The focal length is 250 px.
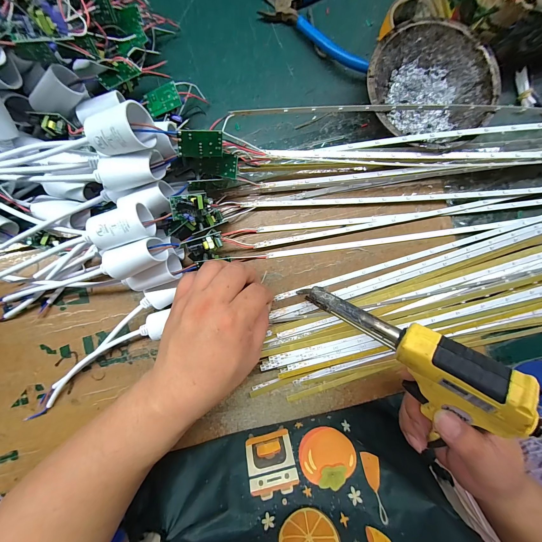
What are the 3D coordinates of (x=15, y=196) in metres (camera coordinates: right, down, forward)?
(-0.267, -0.078, 0.266)

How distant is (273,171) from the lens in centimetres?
28.2

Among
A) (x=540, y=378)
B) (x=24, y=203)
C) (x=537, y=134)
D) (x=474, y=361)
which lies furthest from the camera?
(x=540, y=378)

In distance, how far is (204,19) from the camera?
28.8 centimetres

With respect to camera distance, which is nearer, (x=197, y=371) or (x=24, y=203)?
(x=197, y=371)

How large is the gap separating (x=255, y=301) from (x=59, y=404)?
0.817ft

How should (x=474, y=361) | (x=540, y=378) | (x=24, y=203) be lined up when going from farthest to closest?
(x=540, y=378), (x=24, y=203), (x=474, y=361)

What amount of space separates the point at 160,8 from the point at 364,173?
29.2 centimetres

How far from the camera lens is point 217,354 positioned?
0.619 feet

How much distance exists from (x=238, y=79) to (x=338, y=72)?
113 millimetres

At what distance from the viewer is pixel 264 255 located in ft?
0.898

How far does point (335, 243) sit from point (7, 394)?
1.270ft

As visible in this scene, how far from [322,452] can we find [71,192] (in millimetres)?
351

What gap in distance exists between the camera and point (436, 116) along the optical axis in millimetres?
275

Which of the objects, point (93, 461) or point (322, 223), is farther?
point (322, 223)

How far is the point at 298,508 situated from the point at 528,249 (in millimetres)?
331

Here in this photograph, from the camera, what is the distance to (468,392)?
0.571 ft

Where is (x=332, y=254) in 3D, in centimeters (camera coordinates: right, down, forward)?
(6.7, -1.8, 27.7)

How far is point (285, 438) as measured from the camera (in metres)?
0.246

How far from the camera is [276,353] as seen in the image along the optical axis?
252 millimetres

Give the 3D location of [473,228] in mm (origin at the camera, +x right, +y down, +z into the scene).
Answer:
(219, -46, 275)

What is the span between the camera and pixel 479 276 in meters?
0.260

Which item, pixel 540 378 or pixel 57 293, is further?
pixel 540 378
